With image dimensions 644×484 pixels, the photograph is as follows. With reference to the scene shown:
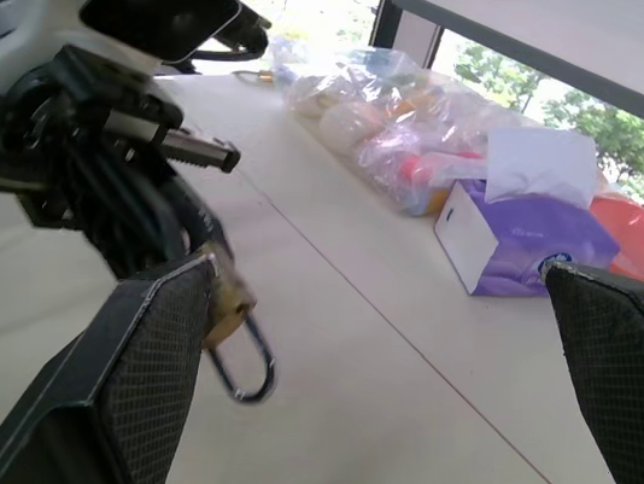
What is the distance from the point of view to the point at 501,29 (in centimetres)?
70.7

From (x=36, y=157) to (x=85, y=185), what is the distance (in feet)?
0.064

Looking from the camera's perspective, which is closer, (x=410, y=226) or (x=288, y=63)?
(x=410, y=226)

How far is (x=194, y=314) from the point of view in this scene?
0.293 feet

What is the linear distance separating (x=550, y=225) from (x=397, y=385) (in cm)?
20.2

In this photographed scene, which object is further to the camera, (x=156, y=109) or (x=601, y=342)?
(x=156, y=109)

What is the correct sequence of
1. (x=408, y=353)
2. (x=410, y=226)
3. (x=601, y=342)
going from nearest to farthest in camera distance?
(x=601, y=342)
(x=408, y=353)
(x=410, y=226)

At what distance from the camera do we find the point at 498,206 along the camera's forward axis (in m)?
0.399

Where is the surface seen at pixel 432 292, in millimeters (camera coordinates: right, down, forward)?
(90, 41, 384)

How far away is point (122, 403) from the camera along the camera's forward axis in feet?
0.203

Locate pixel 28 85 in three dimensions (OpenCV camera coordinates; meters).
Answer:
(-0.088, -0.047, 0.145)

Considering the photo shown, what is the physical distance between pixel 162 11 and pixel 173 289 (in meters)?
0.105

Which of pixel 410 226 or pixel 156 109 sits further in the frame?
pixel 410 226

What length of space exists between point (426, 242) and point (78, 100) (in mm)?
350

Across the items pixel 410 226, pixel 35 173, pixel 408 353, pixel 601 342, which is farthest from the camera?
pixel 410 226

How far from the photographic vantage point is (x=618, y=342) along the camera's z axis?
7.3 centimetres

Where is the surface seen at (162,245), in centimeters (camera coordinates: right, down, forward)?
(-4.2, 0.1, 12.5)

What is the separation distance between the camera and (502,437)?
0.280 metres

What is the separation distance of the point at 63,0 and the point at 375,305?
27.3 centimetres

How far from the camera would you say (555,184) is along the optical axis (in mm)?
418

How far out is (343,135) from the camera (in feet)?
1.772

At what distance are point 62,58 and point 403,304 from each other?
0.284 meters

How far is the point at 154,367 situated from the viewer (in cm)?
7.1
